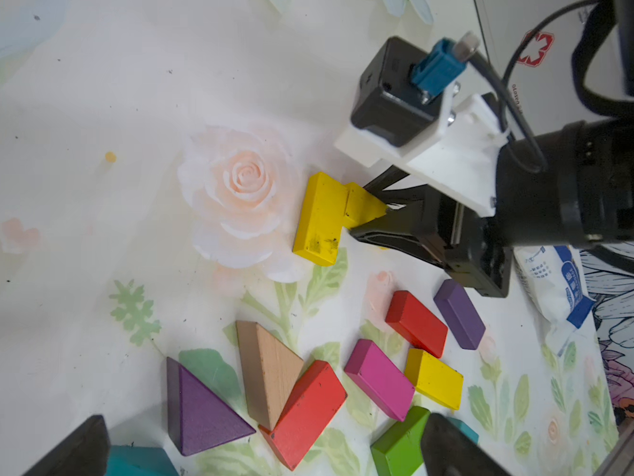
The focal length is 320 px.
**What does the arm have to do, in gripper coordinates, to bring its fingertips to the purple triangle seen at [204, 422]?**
3.3 cm left, 5.7 cm down, 4.6 cm forward.

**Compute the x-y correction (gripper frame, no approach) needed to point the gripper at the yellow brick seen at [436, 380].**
14.5 cm right, 12.9 cm down.

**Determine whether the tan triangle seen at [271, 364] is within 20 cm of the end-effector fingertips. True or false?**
True.

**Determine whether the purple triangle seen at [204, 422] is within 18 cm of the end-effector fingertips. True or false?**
True.

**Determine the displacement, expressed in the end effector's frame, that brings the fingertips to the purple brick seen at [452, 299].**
17.4 cm right, 8.5 cm down, 19.0 cm forward.

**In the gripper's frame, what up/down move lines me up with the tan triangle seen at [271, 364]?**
4.9 cm down.

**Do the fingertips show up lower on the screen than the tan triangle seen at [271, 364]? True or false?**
True.

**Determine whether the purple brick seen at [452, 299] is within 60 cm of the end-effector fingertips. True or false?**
True.

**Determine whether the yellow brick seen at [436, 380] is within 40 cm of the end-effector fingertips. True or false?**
True.

